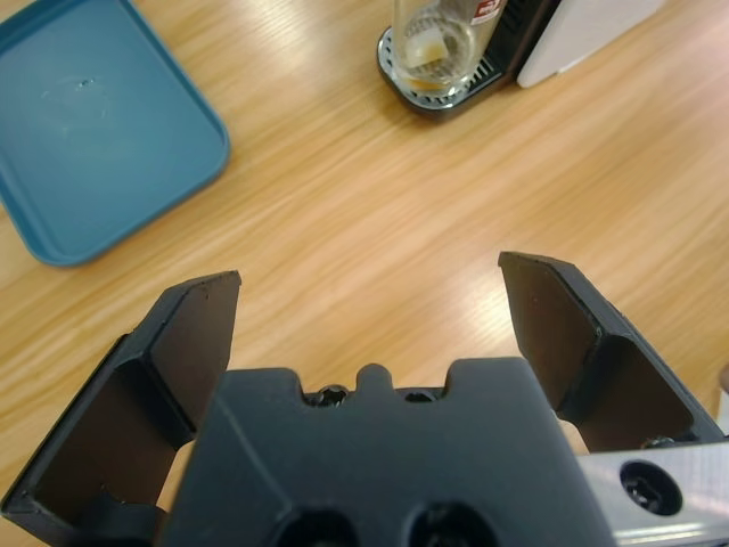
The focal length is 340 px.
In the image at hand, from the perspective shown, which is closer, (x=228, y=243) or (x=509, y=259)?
(x=509, y=259)

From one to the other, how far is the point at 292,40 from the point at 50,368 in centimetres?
31.7

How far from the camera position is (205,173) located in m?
0.260

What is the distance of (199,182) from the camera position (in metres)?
0.255

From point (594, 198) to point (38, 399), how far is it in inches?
17.55

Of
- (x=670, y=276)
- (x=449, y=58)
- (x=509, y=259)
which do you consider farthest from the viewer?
(x=670, y=276)

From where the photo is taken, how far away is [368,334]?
0.251 m

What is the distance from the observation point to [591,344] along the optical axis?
0.075 metres

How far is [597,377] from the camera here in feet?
0.253

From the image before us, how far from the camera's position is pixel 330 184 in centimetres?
26.7

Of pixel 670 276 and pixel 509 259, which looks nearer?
pixel 509 259

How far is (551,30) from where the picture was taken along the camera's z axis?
223mm

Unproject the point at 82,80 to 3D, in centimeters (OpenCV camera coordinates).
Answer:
(-23.8, -17.7, 26.9)

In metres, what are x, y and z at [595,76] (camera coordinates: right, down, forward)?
(0.194, -0.190, 0.289)

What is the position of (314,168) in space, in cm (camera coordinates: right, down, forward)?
(-4.5, -10.1, 26.8)

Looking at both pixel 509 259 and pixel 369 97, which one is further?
pixel 369 97

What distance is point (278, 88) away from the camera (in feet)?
0.909

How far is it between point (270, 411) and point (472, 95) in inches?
11.08

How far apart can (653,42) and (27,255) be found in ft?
1.830

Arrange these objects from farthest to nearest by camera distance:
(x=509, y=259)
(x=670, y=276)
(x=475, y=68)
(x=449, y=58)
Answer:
(x=670, y=276)
(x=475, y=68)
(x=449, y=58)
(x=509, y=259)

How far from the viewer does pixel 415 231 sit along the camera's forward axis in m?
0.263

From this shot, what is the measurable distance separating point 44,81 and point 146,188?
0.138 meters
